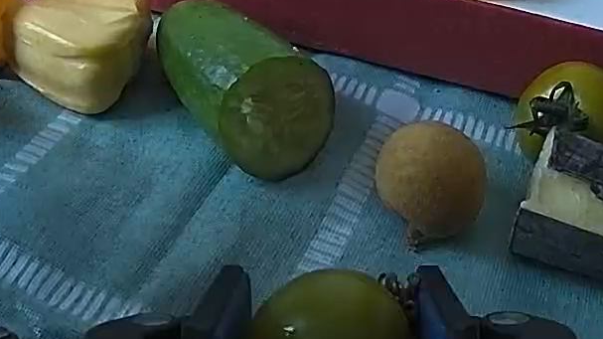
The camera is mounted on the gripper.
Operator: How wide is the cut cucumber at 260,97, for grasping purposes?
Robot: 3.1 centimetres
Operator: Is the small brown kiwi at 431,174 more than 6 centimetres wide, edge to edge? (yes/no)
Robot: No
